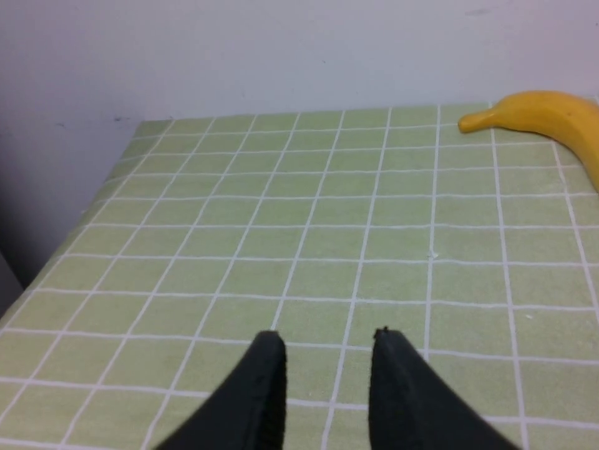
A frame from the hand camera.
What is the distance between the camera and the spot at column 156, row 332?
Looks like 0.350 m.

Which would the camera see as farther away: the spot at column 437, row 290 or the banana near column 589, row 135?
The banana near column 589, row 135 lies farther out.

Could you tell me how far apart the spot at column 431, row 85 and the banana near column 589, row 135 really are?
Roughly 0.172 m in a straight line.

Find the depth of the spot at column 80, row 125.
Estimated at 0.634 m.

